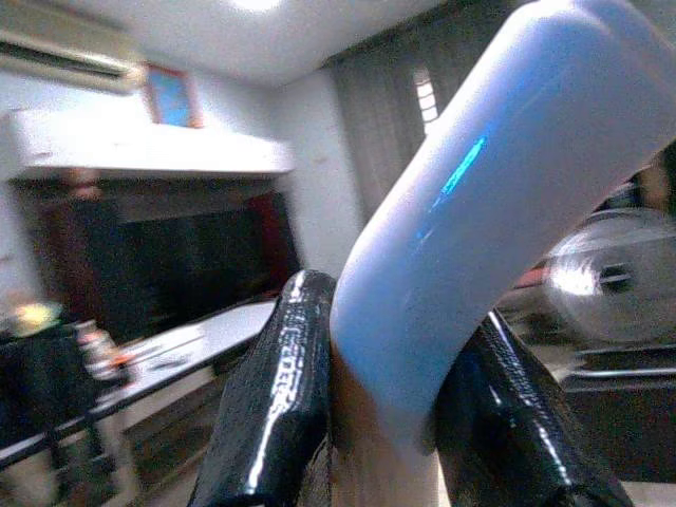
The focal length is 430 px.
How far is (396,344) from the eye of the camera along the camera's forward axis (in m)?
0.064

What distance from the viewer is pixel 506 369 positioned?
61 millimetres

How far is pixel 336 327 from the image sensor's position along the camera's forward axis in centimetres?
6.9

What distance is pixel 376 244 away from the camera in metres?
0.066

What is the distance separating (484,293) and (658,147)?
0.036 metres

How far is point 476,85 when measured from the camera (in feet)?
0.210

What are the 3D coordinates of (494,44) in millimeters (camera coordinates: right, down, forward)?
(25, -32, 66)

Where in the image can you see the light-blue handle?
(495, 180)

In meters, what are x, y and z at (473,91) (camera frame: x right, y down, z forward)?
(0.021, -0.024, 0.064)

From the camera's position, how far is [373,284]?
0.213 feet

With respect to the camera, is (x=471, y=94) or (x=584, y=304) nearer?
(x=471, y=94)

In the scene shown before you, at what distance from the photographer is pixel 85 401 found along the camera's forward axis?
0.984 m

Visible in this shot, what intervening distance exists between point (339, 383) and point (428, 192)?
0.034 m

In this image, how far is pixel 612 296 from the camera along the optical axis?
42.34 inches

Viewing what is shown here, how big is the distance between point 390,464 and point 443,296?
33 mm
